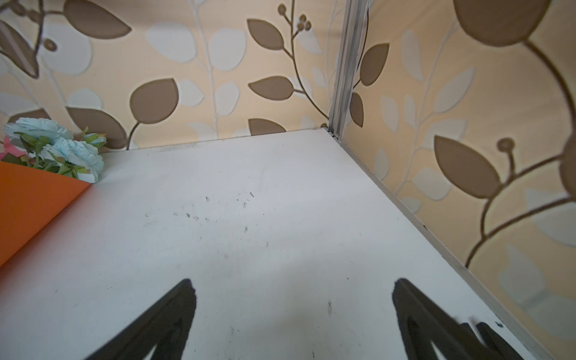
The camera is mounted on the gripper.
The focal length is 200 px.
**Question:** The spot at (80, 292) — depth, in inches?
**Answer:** approximately 8.3in

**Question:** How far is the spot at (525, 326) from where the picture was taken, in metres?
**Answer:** approximately 0.248m

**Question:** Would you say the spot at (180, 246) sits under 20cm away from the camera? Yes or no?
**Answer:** no

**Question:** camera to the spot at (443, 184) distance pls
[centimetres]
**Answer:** approximately 31.6cm

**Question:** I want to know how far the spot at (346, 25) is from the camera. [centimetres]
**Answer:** approximately 45.1cm

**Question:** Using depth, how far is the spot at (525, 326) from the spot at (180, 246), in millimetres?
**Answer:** approximately 441mm

